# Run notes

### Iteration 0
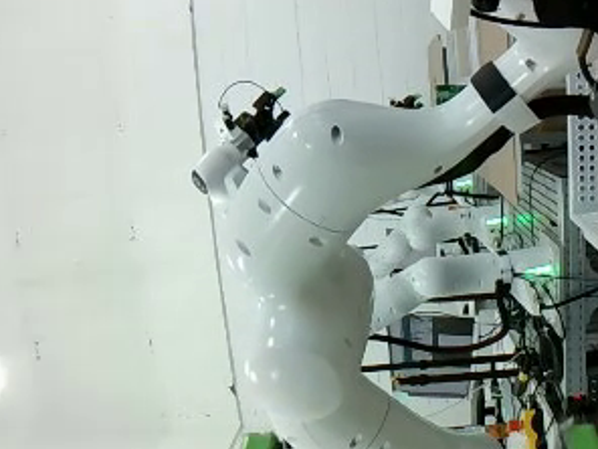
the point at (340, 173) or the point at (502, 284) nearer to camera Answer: That's the point at (340, 173).
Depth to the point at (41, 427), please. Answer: That's 499 cm.

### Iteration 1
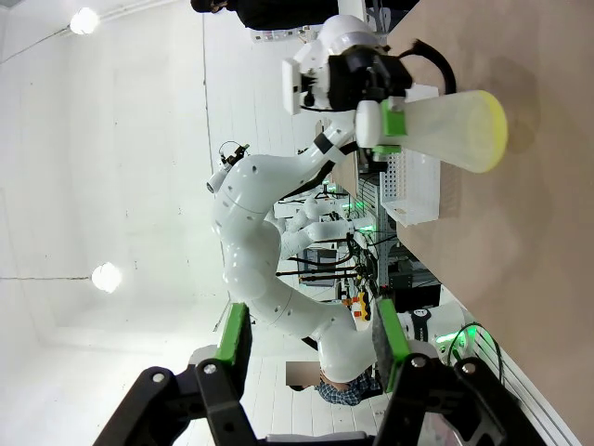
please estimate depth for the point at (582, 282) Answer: The point at (582, 282) sits about 26 cm away.
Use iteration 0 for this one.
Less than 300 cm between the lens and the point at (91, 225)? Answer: No.
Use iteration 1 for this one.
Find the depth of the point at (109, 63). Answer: I'd estimate 389 cm.
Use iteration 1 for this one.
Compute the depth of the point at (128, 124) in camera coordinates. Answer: Around 415 cm.
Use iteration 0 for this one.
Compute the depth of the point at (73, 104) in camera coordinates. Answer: Its depth is about 455 cm.
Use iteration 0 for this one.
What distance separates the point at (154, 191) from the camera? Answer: Roughly 464 cm.
